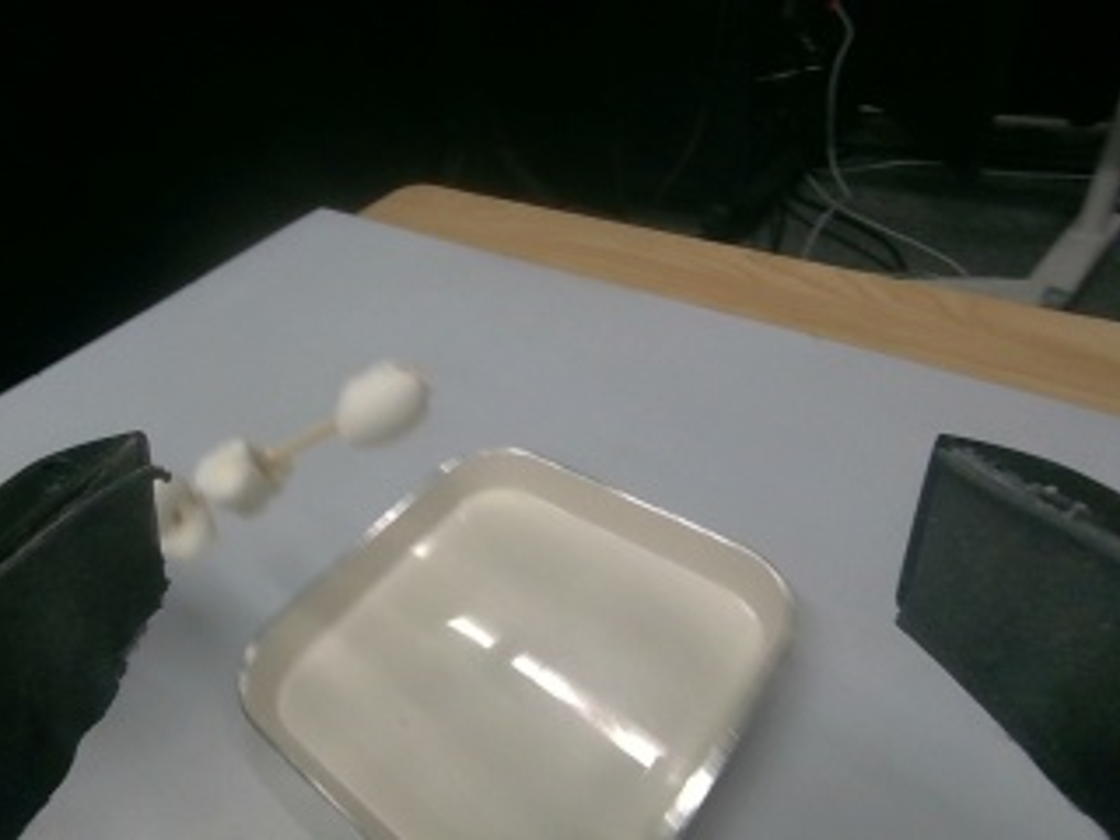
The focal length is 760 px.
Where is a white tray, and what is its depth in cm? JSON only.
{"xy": [498, 684], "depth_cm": 26.0}
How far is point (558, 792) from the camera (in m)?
0.228
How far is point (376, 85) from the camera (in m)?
1.216
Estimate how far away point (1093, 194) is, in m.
1.298
